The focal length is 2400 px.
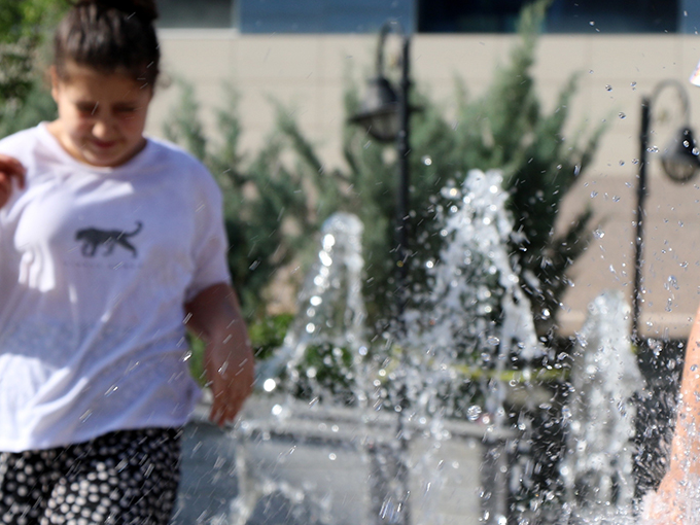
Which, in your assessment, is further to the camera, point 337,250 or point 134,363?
point 337,250

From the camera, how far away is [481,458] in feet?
27.5

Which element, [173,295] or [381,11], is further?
[381,11]

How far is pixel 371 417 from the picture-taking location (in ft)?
29.3

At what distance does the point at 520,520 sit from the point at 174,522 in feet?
4.39

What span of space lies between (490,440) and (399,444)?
441mm

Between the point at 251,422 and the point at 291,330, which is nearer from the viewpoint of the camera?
the point at 251,422

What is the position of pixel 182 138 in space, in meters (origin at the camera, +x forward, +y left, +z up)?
(14.83, 1.03, 0.76)

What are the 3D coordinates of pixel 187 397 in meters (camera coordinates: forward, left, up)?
(3.88, 0.26, -0.22)

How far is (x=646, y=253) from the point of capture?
53.5 feet

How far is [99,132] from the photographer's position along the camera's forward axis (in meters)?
3.84

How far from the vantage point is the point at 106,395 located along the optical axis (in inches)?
146

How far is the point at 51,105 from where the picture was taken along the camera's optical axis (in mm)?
15011

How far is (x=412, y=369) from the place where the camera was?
10.4 m

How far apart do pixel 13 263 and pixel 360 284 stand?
942 cm

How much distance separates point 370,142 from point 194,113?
1.56 m

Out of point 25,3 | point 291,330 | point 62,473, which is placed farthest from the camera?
point 25,3

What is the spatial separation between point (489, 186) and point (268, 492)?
5.06 meters

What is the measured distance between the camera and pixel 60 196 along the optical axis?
12.5 ft

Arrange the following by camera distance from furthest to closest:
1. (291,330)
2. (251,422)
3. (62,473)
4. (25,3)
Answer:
(25,3), (291,330), (251,422), (62,473)

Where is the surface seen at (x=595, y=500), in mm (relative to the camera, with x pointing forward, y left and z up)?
(8513, -871, -846)

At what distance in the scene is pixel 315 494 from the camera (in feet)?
28.4

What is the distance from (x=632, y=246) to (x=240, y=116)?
303 cm
